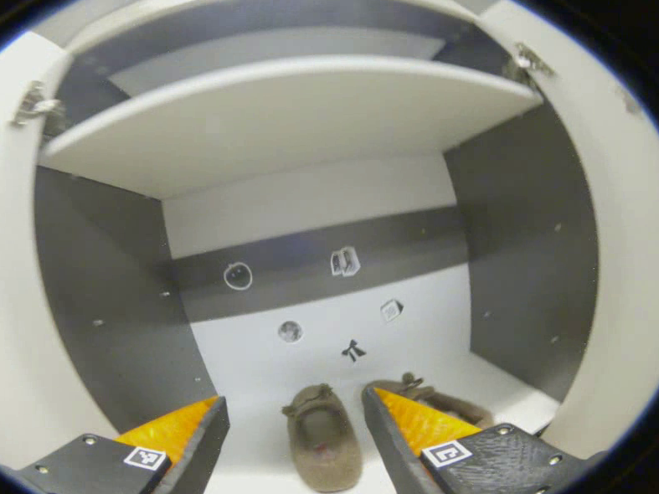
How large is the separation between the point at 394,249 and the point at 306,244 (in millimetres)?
133

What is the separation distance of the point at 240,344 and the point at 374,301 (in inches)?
8.11

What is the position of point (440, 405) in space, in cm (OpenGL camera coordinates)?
(14.8, -21.5, -25.6)

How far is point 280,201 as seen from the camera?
1.199 ft

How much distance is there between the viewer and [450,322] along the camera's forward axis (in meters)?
0.409

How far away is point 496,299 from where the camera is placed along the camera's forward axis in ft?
1.282

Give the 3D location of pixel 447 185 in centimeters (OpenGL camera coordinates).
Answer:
(20.9, 12.2, -42.6)

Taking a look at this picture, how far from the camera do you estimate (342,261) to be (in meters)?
0.375

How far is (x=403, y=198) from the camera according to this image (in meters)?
0.403

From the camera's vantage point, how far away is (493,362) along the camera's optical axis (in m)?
0.386

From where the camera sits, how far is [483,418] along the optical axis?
7.85 inches

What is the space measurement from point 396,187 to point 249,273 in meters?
0.266

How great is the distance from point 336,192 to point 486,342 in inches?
16.00

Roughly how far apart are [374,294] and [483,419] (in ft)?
0.828

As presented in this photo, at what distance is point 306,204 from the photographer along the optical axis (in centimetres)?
37.2

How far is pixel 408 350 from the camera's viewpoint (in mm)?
388

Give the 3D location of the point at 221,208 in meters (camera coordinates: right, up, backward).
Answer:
(-0.149, 0.063, -0.349)

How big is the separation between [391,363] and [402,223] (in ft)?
0.813
